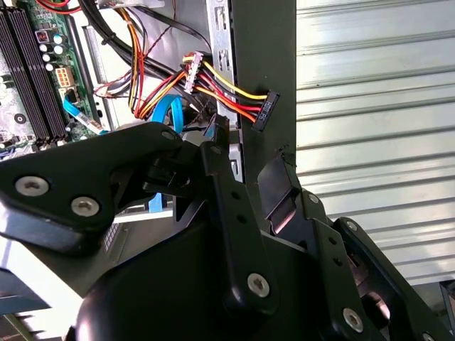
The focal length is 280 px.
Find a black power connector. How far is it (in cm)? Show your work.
Position in the image: (263, 114)
Edges: (256, 130), (275, 92)
Apparent size = √((275 − 256)² + (130 − 92)²) = 42 px
Physical size ≈ 2.4 cm
Distance from the camera = focal length × physical size / apparent size = 280 × 2.4 / 42 = 16.0 cm
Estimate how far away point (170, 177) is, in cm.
11.2
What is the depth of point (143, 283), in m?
0.061
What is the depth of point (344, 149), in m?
0.397
